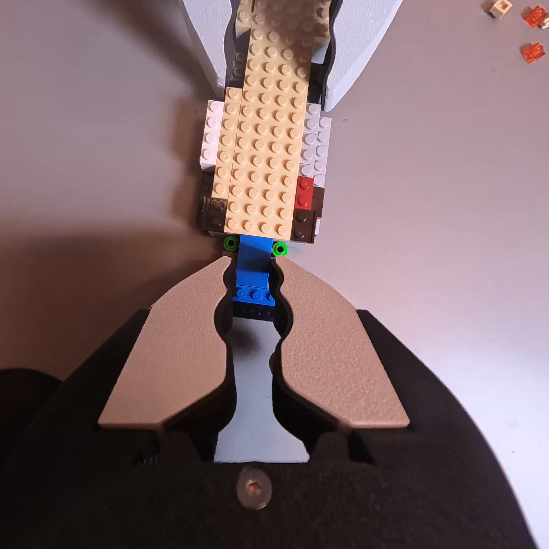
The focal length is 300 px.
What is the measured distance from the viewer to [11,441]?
0.13 m

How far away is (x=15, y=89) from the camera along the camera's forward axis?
0.514 feet

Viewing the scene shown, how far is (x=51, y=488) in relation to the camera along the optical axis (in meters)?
0.05

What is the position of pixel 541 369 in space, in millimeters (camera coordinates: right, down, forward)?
(143, 51, 171)

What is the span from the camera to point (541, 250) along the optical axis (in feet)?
0.58

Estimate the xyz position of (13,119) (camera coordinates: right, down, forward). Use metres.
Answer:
(-0.143, -0.085, 0.155)

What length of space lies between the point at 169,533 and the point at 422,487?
1.71 inches

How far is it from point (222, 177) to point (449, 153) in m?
0.13

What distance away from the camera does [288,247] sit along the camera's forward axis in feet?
0.54

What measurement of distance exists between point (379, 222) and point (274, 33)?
0.355ft

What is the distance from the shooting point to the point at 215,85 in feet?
0.50

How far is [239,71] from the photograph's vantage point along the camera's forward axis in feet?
0.51

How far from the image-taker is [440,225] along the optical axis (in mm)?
173

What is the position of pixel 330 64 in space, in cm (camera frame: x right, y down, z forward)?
(2.4, -9.3, 13.7)

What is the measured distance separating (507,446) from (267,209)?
17.7cm

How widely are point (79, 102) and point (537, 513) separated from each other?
1.082 ft

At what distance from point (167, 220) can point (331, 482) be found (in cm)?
14.3

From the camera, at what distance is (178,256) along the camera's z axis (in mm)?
158
